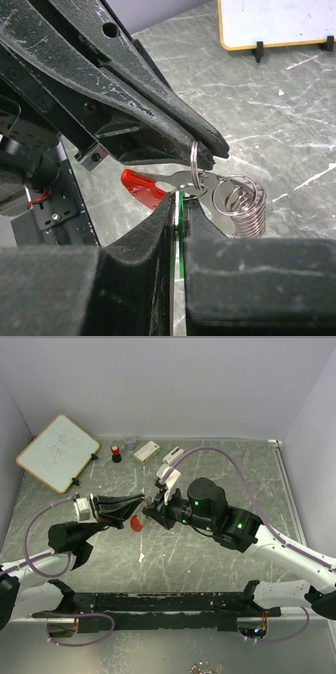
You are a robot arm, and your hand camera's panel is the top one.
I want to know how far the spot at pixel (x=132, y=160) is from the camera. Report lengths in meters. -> Its depth is about 0.169 m.
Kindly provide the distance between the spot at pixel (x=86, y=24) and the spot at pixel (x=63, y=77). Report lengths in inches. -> 1.1 in
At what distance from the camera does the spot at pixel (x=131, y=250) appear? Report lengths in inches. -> 3.1 in, roughly.
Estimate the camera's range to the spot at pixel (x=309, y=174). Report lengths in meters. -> That's 0.459 m.
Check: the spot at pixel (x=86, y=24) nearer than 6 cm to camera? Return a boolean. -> False
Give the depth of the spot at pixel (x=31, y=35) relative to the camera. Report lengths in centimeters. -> Somewhere near 13.1 cm.
